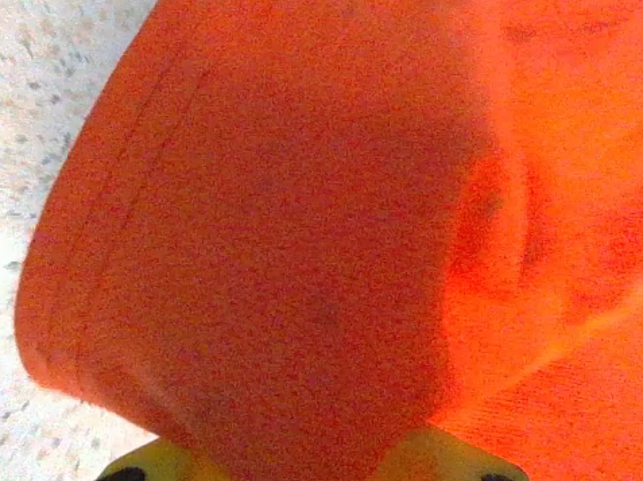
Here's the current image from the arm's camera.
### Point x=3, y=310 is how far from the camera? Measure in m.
0.148 meters

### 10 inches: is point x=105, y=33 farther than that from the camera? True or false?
false

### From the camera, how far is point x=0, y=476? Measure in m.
0.150 meters

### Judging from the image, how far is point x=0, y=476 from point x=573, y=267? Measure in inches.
7.0 inches

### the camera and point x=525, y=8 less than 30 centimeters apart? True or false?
true

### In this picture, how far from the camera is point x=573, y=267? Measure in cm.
15.7 centimeters

